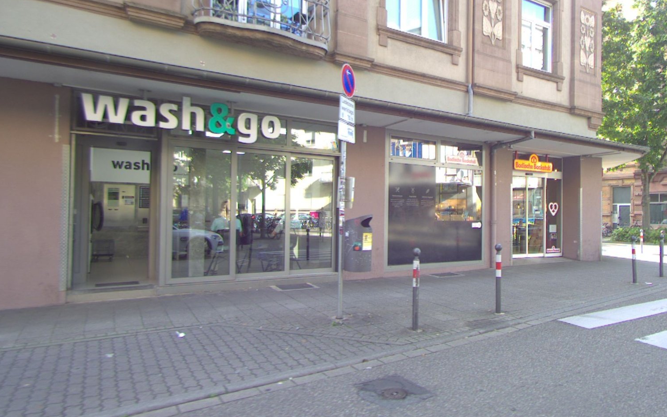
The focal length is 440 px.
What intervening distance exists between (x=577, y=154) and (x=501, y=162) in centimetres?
324

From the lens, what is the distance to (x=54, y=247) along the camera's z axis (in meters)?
6.39

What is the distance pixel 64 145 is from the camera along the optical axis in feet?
21.4

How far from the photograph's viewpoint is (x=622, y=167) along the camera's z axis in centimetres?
3201

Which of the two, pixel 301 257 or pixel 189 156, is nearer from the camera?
pixel 189 156

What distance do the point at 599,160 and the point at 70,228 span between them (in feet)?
48.1

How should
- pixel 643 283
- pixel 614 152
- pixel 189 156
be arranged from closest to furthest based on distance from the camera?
pixel 189 156, pixel 643 283, pixel 614 152

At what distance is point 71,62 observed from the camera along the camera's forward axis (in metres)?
5.64

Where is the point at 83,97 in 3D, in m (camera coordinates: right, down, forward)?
(-3.34, -1.44, 6.12)

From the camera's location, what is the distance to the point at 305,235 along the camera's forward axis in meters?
11.9

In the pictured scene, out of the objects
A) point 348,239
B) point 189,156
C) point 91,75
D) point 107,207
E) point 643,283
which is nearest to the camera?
point 348,239

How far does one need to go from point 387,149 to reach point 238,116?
4564mm

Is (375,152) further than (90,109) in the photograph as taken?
Yes

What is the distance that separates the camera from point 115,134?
23.6 ft

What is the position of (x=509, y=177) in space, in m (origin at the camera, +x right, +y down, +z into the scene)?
(4.50, -0.76, 10.74)

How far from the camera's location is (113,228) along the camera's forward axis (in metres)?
11.3

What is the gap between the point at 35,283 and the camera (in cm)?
635

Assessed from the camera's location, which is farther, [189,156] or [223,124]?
[189,156]

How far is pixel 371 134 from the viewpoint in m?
8.82

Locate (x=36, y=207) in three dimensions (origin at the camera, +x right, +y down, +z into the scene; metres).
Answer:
(-4.02, -0.02, 6.28)

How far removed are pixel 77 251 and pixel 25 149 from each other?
169 cm

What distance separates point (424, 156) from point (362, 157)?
1.59m

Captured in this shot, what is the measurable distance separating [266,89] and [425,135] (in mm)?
4080
